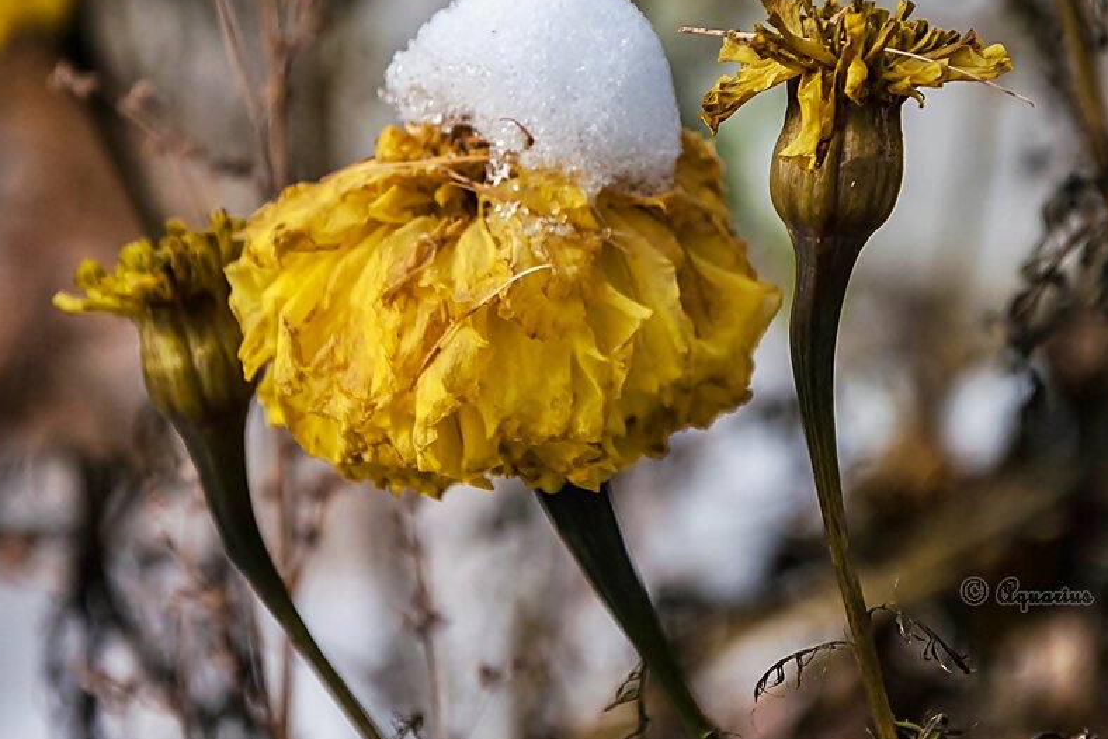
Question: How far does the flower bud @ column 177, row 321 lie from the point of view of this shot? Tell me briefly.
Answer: Looks like 8.8 inches.

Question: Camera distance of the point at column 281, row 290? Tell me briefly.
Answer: About 8.4 inches from the camera.

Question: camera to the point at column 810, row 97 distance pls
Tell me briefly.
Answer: It's roughly 7.8 inches from the lens.

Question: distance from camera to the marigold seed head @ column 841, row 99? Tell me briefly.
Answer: Maybe 7.8 inches.

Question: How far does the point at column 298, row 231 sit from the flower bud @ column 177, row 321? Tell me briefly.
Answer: Approximately 0.7 inches.

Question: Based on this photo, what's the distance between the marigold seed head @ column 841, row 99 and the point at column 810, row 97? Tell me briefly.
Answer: Somewhere around 0.1 inches.

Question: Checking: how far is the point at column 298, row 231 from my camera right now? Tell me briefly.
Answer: Around 8.4 inches.

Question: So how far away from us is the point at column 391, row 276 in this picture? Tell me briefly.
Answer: Estimated at 8.3 inches.

